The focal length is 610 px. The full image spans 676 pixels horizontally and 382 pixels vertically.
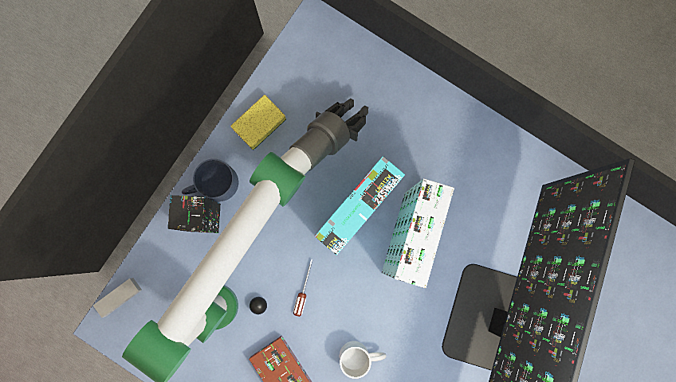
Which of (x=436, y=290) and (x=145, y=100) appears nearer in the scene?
(x=436, y=290)

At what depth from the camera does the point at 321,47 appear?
144.9cm

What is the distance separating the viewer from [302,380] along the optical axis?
1.34 meters

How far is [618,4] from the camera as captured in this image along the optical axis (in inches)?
85.38

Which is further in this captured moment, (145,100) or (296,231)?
(145,100)

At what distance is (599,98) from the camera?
7.003 ft

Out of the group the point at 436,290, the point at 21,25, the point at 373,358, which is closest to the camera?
the point at 373,358

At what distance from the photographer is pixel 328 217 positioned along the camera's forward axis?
1.41 meters

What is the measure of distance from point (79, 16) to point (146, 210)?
728 millimetres

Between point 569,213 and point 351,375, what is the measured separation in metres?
0.57

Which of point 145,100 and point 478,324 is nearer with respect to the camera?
point 478,324

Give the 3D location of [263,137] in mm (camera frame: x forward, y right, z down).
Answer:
(1394, -170, -123)

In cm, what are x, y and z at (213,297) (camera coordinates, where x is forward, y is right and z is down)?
(107.1, -21.9, 18.7)

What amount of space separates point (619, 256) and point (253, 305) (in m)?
0.85

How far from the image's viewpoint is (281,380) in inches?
52.60

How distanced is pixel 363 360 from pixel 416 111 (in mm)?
587

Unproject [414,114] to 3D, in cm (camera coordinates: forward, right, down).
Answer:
(143.7, 17.9, -18.1)

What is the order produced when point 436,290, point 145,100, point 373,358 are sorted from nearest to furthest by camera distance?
point 373,358, point 436,290, point 145,100

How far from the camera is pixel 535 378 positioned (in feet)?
3.31

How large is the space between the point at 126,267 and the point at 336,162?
53.6cm

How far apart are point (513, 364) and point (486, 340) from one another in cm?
25.3

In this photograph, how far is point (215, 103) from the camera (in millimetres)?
2111

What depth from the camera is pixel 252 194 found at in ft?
3.80
